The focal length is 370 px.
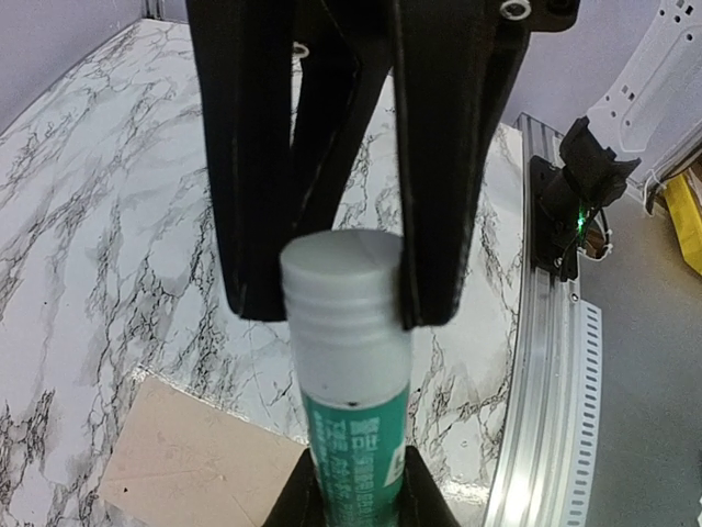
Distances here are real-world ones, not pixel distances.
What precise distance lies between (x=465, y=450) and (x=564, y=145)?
337 mm

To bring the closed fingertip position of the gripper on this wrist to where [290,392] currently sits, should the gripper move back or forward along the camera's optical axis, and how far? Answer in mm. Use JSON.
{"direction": "forward", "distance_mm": 187}

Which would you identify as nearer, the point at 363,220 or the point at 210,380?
the point at 210,380

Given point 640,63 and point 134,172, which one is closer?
point 640,63

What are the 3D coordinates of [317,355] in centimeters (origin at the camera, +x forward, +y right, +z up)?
(5.0, -0.6, -1.2)

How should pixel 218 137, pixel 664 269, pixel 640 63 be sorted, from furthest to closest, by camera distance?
pixel 664 269 > pixel 640 63 > pixel 218 137

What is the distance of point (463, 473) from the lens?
0.274 m

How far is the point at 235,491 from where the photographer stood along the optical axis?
233 mm

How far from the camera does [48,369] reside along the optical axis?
0.235 metres

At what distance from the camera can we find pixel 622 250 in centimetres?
45.6

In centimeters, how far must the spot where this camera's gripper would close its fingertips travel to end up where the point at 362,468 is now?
3.9

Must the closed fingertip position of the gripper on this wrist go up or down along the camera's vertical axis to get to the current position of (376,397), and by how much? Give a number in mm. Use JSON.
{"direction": "up", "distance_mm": 34}

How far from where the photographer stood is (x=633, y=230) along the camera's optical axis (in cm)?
48.9

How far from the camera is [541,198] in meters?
0.431

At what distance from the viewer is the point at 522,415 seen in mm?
311

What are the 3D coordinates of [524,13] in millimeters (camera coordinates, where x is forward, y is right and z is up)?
(58, 34, 53)

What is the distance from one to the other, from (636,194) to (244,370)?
696 mm

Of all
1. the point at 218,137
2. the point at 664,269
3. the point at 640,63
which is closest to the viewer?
the point at 218,137

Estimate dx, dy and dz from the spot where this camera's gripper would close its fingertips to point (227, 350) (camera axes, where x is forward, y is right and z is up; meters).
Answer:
(0.191, -0.107, -0.012)

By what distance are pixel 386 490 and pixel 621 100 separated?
387mm

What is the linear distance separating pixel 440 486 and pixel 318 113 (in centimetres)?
29.5

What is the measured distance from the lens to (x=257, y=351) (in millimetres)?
289

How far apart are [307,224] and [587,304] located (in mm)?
436

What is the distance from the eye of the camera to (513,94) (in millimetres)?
540

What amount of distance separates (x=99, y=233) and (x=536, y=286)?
1.528ft

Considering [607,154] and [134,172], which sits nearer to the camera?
[607,154]

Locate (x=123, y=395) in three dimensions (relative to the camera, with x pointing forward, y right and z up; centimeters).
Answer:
(24.6, -18.9, -10.0)
